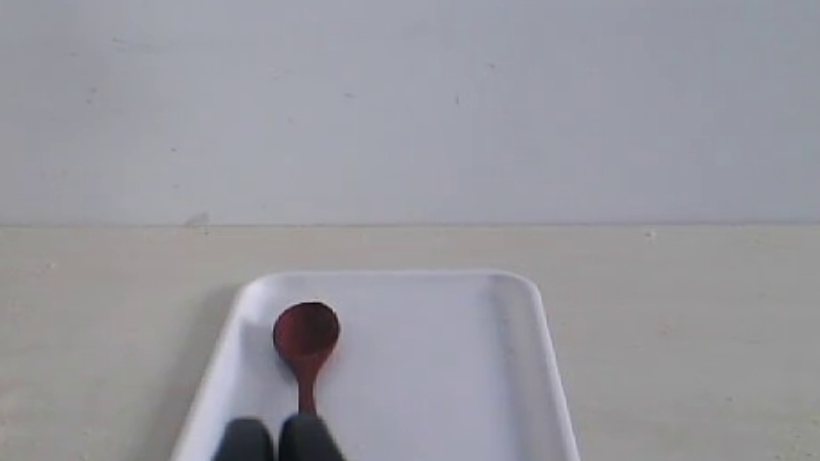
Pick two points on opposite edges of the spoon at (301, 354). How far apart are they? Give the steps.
Actual span ≈ 3.2 cm
Edges: (273, 346), (325, 362)
Apparent span = √((325 - 273)² + (362 - 346)²) = 54 px
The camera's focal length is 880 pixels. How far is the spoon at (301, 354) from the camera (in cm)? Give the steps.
Distance from the camera = focal length · actual span / apparent span = 880 · 3.2 / 54 = 52.1 cm
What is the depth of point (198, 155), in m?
0.696
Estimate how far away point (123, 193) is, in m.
0.725
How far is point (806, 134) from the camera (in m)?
0.605
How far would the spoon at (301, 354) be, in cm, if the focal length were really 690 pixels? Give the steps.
Distance from the camera = focal length · actual span / apparent span = 690 · 3.2 / 54 = 40.9 cm
